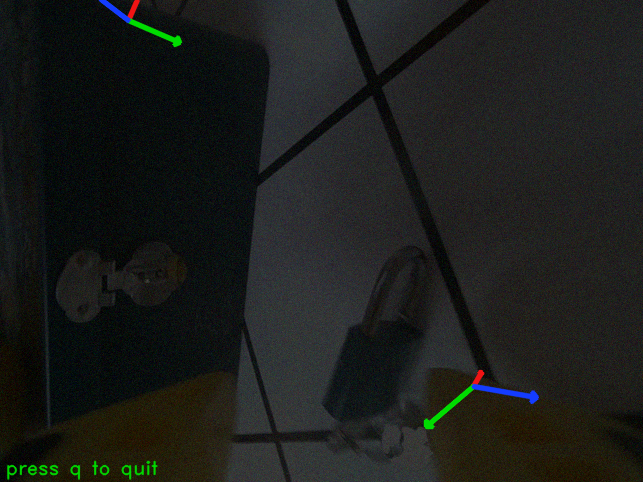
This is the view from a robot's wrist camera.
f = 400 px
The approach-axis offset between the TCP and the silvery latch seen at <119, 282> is 0.040 metres.
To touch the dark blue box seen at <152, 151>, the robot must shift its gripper 0.057 metres left, 0.043 metres up and 0.059 metres forward.
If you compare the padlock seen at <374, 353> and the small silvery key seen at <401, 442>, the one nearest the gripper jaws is the padlock.
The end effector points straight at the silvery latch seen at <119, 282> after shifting 0.067 metres left and 0.005 metres up.
